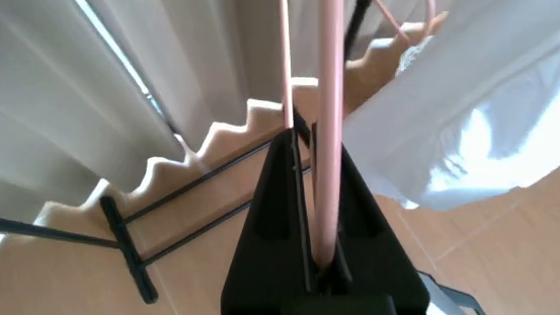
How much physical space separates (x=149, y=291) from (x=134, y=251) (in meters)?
0.14

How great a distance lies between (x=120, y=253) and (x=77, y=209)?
0.767ft

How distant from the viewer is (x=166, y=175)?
124.2 cm

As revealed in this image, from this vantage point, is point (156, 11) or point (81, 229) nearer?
point (156, 11)

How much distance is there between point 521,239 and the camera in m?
1.22

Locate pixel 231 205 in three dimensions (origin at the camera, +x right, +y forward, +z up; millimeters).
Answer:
(-179, 1214, -174)

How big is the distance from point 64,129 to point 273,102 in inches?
30.04

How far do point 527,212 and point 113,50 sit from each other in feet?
4.83

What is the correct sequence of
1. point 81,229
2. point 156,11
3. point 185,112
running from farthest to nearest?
point 81,229 > point 185,112 > point 156,11

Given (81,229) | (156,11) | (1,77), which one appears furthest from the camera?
(81,229)

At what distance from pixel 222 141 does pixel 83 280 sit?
679 mm

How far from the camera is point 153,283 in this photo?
112.4 cm

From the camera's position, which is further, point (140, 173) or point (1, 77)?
point (140, 173)

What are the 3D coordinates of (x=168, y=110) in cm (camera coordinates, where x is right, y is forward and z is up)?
(-30.0, 88.5, 12.6)

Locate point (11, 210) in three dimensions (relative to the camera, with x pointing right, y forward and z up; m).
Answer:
(-0.831, 1.011, -0.163)

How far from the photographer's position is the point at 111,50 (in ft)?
2.07

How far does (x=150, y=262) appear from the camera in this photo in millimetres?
1130

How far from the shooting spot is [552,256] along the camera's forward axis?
1198 mm

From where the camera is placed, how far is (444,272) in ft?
3.84

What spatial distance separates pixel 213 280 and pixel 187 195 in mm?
312

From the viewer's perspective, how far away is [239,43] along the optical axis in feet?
3.14

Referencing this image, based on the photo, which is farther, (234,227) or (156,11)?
(234,227)

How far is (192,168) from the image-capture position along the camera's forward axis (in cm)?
125.5
